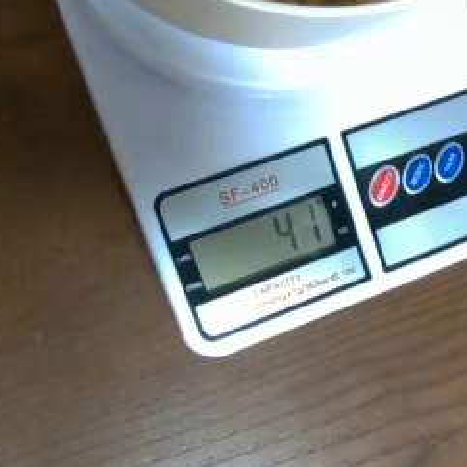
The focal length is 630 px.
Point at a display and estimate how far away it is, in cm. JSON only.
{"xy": [277, 237], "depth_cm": 22.6}
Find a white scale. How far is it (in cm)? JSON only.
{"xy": [316, 195], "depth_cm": 22.8}
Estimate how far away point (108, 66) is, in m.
0.21
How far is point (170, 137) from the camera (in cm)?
21.6
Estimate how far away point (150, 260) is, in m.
0.23
